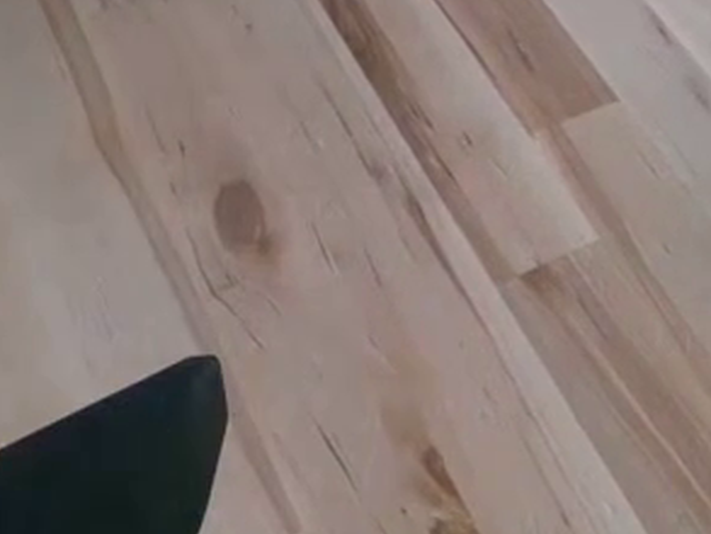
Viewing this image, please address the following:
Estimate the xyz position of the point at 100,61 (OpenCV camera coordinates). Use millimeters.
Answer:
(-92, -75, 298)

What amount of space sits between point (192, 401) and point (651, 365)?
0.192 meters

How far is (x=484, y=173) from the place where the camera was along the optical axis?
0.282 meters

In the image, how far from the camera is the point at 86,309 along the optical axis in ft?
0.830

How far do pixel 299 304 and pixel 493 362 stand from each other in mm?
65

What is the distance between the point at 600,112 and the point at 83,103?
0.627 feet

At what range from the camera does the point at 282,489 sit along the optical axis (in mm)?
229

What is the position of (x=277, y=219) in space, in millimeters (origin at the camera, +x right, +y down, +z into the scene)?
(-25, -16, 270)

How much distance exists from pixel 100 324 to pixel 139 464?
174mm

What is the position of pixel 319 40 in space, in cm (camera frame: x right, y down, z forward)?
(-1.3, -8.9, 30.9)

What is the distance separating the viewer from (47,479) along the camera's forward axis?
0.240ft

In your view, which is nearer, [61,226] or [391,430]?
[391,430]

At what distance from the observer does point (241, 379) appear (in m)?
0.244

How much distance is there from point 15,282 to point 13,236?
0.055 ft

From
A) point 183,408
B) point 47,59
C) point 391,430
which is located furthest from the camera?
point 47,59

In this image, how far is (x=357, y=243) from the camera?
267 mm

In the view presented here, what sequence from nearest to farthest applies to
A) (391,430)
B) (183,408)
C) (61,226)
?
(183,408)
(391,430)
(61,226)

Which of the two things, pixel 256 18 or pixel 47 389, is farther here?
pixel 256 18

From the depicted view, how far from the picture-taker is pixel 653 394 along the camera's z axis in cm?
24.4

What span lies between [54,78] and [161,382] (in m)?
0.229

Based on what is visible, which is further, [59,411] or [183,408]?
[59,411]

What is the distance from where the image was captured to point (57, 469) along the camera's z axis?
0.075 m

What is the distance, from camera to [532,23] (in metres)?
0.318
